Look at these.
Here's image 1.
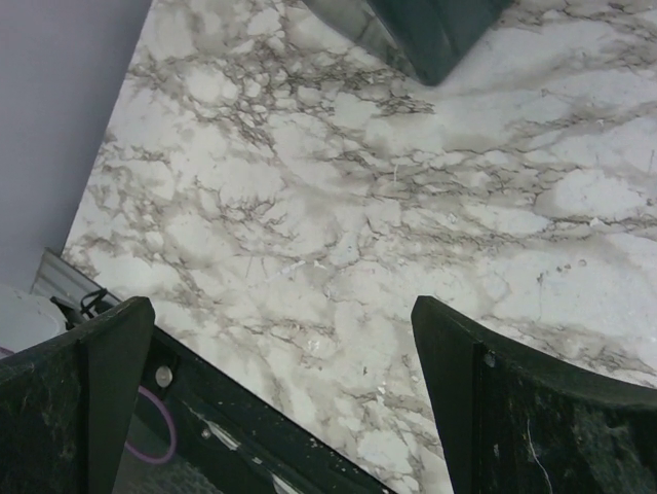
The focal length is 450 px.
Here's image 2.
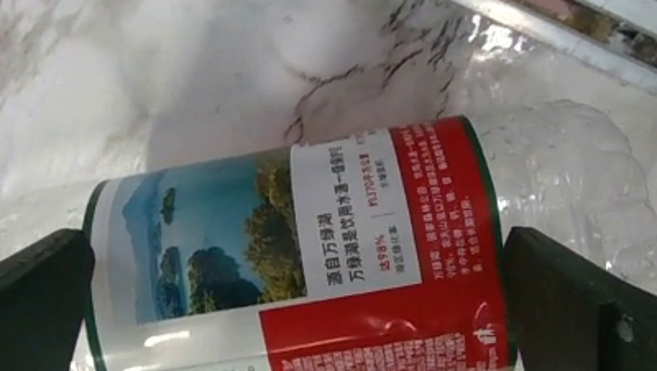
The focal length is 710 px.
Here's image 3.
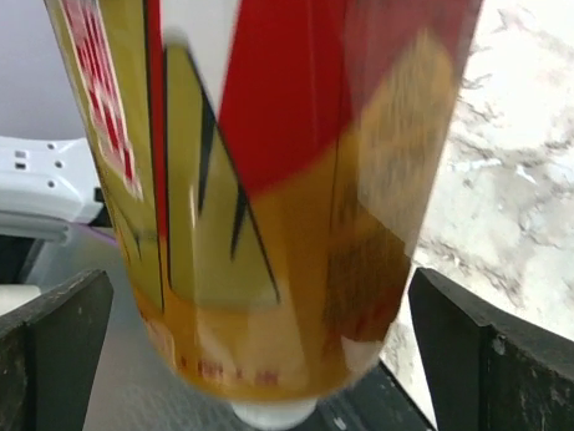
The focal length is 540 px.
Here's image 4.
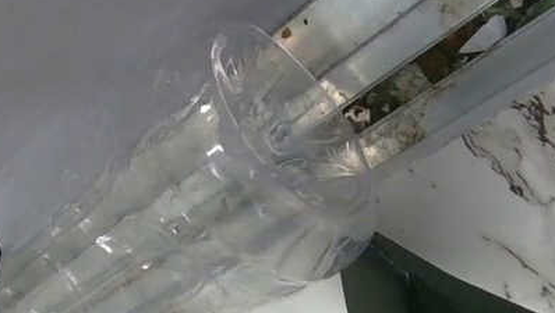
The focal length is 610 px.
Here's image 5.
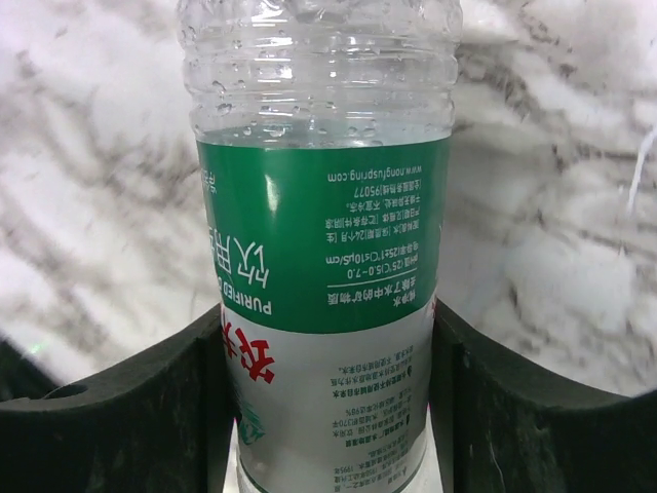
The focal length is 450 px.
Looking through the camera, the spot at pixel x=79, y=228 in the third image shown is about 806 mm away.
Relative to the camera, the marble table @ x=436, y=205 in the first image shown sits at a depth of 470 mm.
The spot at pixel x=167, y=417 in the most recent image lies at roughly 84 mm from the camera.
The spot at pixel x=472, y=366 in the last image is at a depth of 86 mm.
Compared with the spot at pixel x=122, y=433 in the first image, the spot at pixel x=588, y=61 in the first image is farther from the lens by 303 mm.
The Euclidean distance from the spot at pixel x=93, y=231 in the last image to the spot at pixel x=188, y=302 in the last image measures 76 mm.
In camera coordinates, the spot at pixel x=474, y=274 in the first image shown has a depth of 444 mm.
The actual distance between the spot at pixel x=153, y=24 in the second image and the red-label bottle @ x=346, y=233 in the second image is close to 87 mm.
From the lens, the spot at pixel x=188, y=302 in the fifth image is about 245 mm away.
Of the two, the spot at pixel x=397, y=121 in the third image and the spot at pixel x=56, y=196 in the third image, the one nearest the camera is the spot at pixel x=397, y=121 in the third image.
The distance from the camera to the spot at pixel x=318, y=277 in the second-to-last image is 148 mm.
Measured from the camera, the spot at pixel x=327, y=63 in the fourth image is 144 mm away.
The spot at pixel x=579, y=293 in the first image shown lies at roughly 401 mm from the camera.
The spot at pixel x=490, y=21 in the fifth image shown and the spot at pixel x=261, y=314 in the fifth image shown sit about 119 mm from each other.
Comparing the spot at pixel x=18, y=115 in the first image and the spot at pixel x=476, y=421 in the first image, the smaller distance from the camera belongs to the spot at pixel x=476, y=421 in the first image.
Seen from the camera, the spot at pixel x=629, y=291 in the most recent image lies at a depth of 142 mm.
